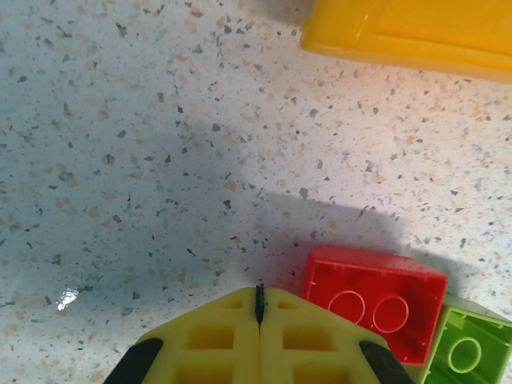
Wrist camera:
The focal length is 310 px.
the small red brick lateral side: Right.
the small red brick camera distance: 9.8 centimetres.
